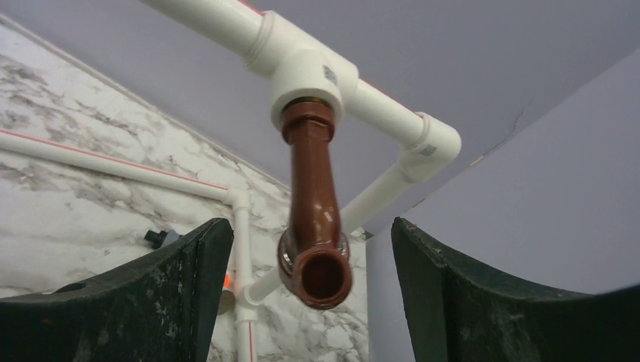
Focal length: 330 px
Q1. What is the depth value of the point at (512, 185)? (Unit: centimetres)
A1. I'd estimate 56.7 centimetres.

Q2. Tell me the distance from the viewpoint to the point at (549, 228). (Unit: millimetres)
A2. Somewhere near 478 millimetres.

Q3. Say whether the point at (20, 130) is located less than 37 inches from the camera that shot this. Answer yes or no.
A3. yes

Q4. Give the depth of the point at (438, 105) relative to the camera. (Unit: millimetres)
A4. About 580 millimetres.

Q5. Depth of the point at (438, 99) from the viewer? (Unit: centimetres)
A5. Roughly 57.1 centimetres from the viewpoint.

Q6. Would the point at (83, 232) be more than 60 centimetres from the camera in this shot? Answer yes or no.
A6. no

